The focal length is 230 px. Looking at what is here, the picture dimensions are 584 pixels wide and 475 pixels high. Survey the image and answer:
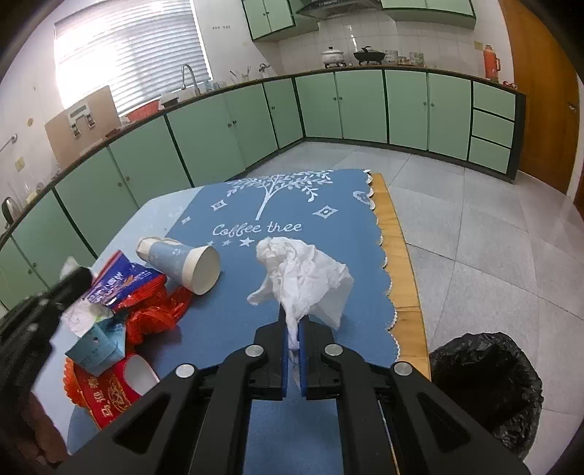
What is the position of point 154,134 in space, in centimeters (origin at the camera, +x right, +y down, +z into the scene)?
(-89.4, -74.3, 111.5)

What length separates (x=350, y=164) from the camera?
159.9cm

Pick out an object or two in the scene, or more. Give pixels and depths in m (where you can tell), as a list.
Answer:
- blue paper cup [183, 261]: 0.193 m
- blue mat [329, 219]: 0.279 m
- crumpled white tissue [307, 278]: 0.117 m
- black bag [485, 387]

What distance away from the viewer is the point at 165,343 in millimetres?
186

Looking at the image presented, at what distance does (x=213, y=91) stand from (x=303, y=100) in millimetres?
1009

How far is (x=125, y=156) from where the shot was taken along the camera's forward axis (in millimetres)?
1018

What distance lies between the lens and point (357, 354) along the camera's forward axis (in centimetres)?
7.4

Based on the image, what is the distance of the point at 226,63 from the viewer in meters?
1.671

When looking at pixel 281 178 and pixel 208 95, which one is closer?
pixel 281 178

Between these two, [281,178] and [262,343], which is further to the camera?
[281,178]

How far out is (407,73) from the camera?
114.9 centimetres

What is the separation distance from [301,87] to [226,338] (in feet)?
7.767

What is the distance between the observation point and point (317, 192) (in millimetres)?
337

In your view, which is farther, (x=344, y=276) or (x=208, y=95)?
(x=208, y=95)

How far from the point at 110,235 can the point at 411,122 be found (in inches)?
93.56

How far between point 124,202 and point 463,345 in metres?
1.681

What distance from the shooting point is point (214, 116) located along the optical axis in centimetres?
137.6

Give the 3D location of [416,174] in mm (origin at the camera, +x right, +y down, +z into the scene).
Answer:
(865, -522, 1335)
